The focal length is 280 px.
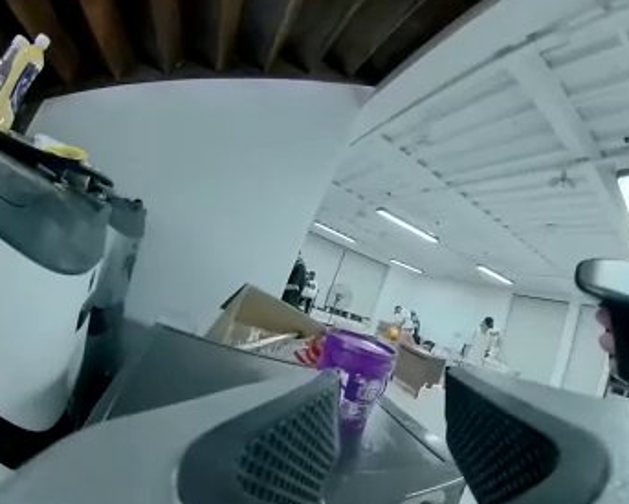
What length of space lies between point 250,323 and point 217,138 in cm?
103.7

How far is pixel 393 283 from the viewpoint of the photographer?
6.346m

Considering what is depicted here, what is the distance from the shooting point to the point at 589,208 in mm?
1873

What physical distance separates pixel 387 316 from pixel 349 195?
311.7 centimetres

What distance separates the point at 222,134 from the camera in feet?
5.196

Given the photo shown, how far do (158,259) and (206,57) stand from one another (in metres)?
1.117

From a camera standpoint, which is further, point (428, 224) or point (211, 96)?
point (428, 224)

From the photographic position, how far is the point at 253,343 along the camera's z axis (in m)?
1.146

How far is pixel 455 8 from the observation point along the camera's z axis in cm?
99.0

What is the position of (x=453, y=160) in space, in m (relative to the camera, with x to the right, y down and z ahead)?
(1.363, -0.937, 2.445)

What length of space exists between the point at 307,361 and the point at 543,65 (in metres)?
1.890

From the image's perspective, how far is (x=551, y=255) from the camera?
11.131 ft

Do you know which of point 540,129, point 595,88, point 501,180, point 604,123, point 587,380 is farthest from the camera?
point 587,380

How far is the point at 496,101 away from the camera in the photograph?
1487 millimetres

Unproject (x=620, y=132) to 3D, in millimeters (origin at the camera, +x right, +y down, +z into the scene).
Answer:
(1984, -815, 1019)

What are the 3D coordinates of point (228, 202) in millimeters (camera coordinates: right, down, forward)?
(-502, -278, 1637)

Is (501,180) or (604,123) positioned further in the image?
(501,180)

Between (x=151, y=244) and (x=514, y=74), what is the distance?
214.2cm

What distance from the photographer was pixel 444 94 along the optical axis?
1.428 m

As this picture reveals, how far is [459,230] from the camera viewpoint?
3.963 meters

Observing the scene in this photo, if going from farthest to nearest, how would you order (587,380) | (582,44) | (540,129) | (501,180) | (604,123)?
(587,380) → (501,180) → (540,129) → (604,123) → (582,44)

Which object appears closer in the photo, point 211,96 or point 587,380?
point 211,96

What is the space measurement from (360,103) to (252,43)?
2.847ft
